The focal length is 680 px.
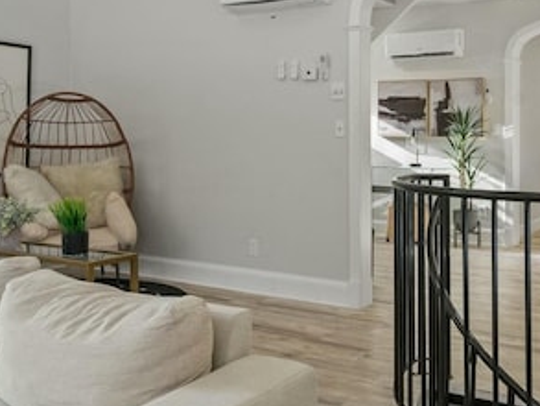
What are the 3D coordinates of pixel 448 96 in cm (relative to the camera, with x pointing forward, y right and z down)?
(744, 201, -119)

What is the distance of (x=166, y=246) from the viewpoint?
543 centimetres

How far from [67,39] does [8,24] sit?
0.51 meters

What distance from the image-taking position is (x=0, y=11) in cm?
549

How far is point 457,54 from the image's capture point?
723 centimetres

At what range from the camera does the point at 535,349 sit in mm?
3569

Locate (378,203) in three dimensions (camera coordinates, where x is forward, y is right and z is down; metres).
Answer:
(8.02, 1.29, 0.01)

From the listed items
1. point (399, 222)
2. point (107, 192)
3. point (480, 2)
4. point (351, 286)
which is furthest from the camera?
point (480, 2)

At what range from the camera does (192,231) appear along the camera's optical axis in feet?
17.2

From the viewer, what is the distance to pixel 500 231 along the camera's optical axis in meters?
7.05

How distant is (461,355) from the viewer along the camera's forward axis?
3706mm

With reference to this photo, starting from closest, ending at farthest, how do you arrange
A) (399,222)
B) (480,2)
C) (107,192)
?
(399,222) < (107,192) < (480,2)

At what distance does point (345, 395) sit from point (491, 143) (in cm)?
495

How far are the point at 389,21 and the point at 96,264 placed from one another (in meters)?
4.09

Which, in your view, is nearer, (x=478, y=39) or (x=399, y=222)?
(x=399, y=222)

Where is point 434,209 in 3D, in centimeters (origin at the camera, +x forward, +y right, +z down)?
(248, 61, 2)

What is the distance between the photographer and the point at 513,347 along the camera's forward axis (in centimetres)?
366

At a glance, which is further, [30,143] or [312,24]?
[30,143]

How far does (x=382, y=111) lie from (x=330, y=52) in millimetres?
3830

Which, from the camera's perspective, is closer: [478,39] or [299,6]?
[299,6]

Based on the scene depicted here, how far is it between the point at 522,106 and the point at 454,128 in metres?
0.82

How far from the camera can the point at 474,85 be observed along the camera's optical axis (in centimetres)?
725

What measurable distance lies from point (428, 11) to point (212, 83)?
3.57 m
